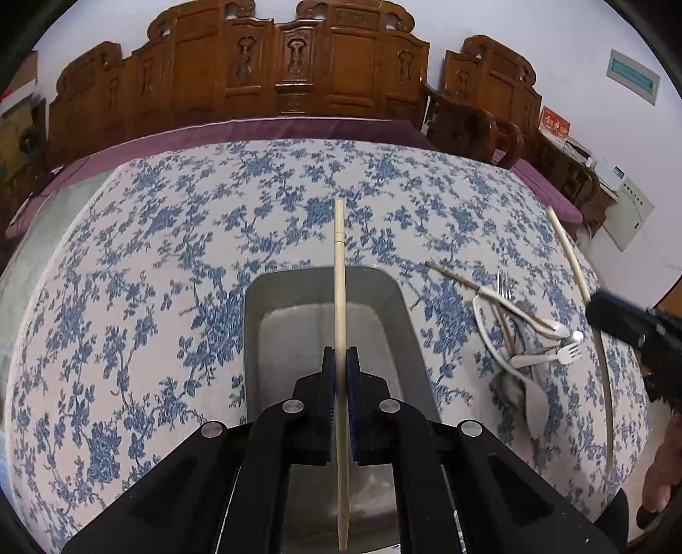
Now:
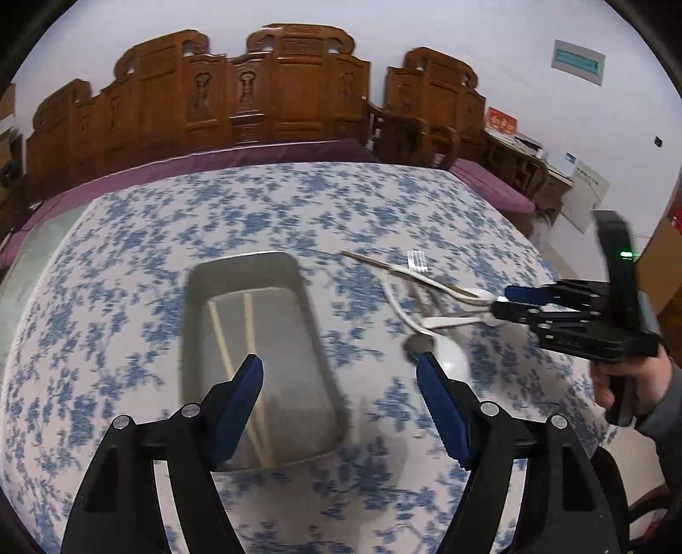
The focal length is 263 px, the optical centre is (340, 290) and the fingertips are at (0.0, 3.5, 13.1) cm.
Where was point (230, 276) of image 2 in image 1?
[303, 287]
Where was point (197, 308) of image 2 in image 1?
[256, 324]
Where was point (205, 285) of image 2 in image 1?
[268, 295]
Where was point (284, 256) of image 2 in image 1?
[377, 272]
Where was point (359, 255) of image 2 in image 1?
[446, 269]
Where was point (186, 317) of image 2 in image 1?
[244, 335]
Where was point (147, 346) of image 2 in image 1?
[185, 372]
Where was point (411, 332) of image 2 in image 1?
[498, 370]
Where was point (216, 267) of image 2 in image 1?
[288, 276]
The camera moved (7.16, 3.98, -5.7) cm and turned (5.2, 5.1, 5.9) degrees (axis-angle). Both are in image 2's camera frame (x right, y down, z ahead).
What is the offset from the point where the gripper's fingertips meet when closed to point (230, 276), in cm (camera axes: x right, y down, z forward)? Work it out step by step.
Same point in image 1: (303, 287)
Lens distortion: too large to triangulate
Depth ≈ 28.0 cm
Right of the camera ≈ -12.5 cm
Down from the camera ≈ -1.6 cm
Offset = (right, down, depth) − fingertips = (-12.5, -1.6, 28.0) − (0.0, 3.5, 13.1) = (-12.5, -5.1, 14.9) cm
Would closing now pinch that exact spot? no
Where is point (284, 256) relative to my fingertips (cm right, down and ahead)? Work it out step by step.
Same point in image 1: (377, 272)
Lens distortion: small
With the camera's turn undone = (377, 272) rotated by (-5.2, -5.1, -5.9) degrees = (353, 293)
Shift in x = 353 − 284 = 69 px
Pixels from centre = 353 − 340 = 13 px
Depth = (focal length × move right − pixels from centre × move ahead) ÷ shift = (263 × 7.16 − 13 × (-5.7)) ÷ 69 = (1883.08 − (-74.1)) ÷ 69 = 1957.18 ÷ 69 = 28.4 cm
Right of the camera ≈ -6.2 cm
Down from the camera ≈ -3.7 cm
Offset = (right, down, depth) − fingertips = (-6.2, -3.7, 28.4) − (0.0, 3.5, 13.1) = (-6.2, -7.2, 15.3) cm
Would closing now pinch that exact spot? no
